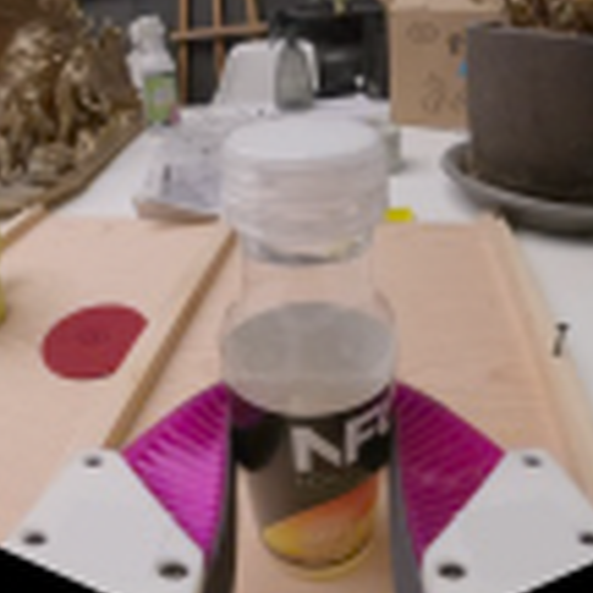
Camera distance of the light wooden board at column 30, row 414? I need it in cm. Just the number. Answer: 27.8
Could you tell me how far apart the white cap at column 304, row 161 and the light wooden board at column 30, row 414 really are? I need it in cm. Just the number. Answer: 28.5
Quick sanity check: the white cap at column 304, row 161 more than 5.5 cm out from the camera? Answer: yes
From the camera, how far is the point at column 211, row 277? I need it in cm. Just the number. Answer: 40.3
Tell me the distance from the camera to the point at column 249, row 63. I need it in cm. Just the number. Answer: 172.1
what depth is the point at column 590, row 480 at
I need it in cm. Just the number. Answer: 19.3
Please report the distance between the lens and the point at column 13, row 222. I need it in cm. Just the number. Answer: 50.7
